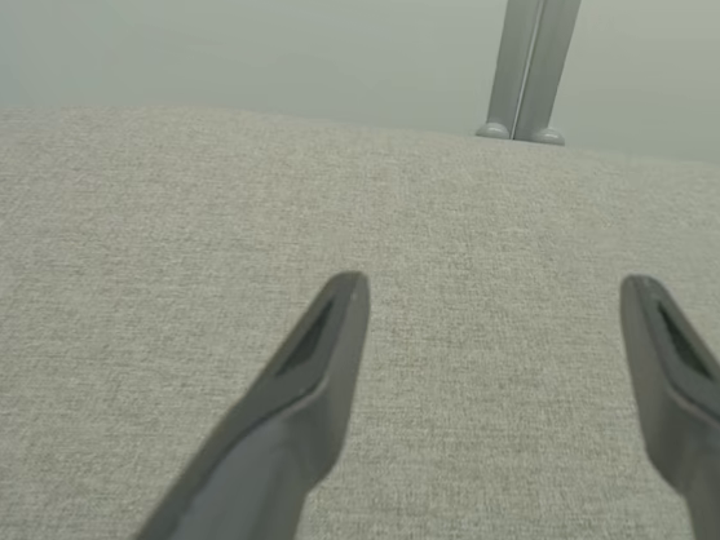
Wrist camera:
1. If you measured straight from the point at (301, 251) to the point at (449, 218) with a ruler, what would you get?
I'd say 73 mm.
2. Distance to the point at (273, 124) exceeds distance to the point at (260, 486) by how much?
It's 312 mm farther away.
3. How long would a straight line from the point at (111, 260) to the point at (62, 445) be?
Best guess: 87 mm.
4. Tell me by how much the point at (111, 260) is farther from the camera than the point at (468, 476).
76 mm more distance.
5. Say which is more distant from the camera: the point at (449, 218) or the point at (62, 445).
The point at (449, 218) sits farther back.
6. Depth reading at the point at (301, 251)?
It's 275 mm away.
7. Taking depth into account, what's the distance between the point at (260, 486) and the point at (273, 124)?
Approximately 333 mm.
